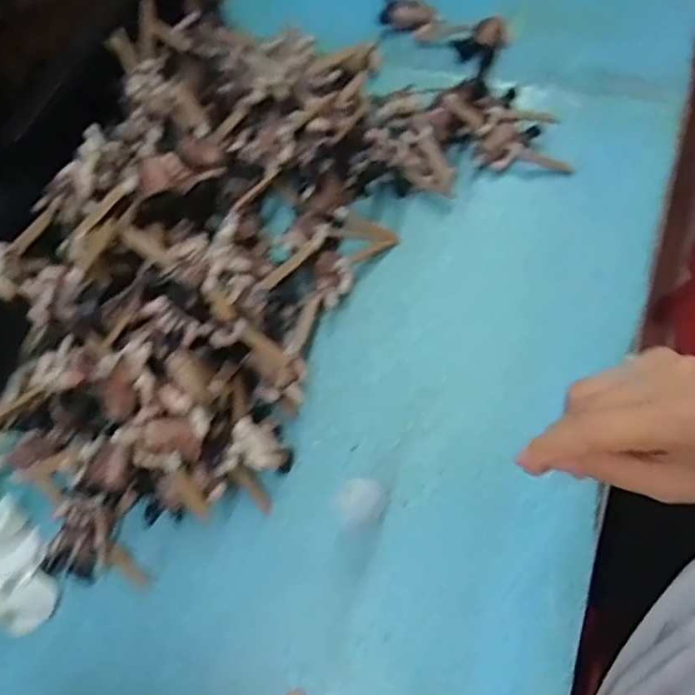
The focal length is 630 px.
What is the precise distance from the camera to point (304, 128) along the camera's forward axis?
19.11 inches

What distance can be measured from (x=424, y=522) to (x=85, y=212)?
1.028ft

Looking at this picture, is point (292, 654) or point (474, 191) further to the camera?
point (474, 191)

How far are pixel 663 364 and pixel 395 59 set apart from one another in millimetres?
407

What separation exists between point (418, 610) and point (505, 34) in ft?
1.550

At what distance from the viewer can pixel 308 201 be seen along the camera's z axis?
493mm

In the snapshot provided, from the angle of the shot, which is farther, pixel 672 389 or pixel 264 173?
pixel 264 173

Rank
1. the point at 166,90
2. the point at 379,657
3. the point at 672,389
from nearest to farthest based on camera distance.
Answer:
the point at 672,389, the point at 379,657, the point at 166,90

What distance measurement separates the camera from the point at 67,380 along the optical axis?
0.392 metres

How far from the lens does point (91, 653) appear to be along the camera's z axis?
1.323ft

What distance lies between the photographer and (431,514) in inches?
16.11

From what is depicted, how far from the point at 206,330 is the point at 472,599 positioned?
24.3cm

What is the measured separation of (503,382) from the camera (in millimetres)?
434

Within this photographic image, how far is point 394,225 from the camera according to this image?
49.8cm

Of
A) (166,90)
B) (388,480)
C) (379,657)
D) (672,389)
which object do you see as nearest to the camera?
(672,389)

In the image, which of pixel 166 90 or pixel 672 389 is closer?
pixel 672 389

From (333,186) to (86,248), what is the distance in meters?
0.178

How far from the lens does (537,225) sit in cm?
48.0

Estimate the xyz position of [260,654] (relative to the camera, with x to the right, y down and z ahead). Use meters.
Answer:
(-0.053, 0.190, 0.392)

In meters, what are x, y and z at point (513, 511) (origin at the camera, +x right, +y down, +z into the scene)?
(0.108, 0.106, 0.401)

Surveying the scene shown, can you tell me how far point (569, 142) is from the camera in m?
0.497

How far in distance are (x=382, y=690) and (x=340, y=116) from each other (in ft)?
1.331

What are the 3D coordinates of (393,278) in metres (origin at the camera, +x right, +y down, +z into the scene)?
(0.036, -0.053, 0.481)
